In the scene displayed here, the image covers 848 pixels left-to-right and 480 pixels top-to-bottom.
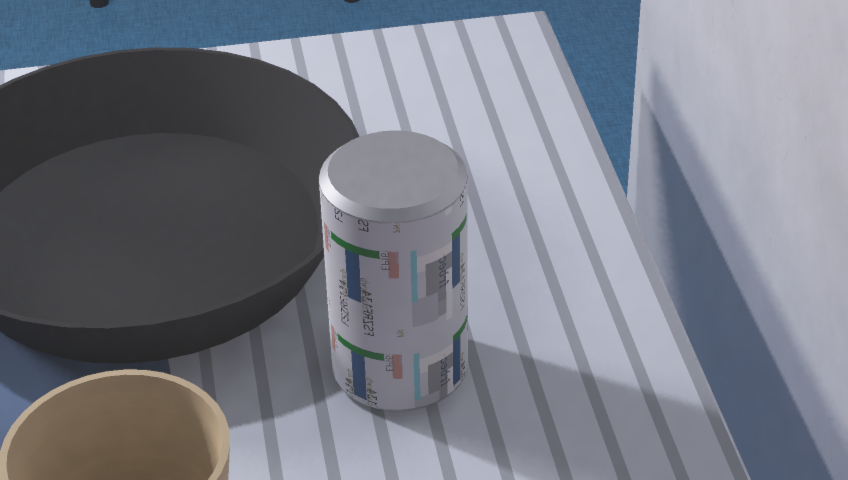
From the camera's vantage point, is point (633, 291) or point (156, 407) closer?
point (156, 407)

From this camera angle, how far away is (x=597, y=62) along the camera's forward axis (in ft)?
8.05

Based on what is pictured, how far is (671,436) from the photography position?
0.81 meters

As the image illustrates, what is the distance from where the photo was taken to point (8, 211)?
940 mm

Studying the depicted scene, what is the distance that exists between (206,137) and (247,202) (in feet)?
0.22

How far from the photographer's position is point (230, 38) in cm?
252.0

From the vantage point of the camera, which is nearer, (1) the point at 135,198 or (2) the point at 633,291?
(2) the point at 633,291

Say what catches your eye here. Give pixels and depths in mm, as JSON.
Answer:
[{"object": "can", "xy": [396, 268], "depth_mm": 761}]

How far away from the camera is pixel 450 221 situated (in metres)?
0.76

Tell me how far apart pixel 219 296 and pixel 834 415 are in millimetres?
314

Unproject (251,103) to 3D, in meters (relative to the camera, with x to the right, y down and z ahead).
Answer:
(-0.098, -0.077, 0.980)

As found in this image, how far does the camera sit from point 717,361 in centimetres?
105.0

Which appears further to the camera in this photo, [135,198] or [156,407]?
[135,198]

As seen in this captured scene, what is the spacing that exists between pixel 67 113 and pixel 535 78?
0.28 meters

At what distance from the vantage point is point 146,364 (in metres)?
0.85

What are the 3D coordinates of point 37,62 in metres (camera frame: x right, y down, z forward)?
(-0.554, -0.254, 2.480)

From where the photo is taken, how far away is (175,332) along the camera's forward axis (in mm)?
822

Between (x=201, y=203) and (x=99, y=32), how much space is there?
5.447ft
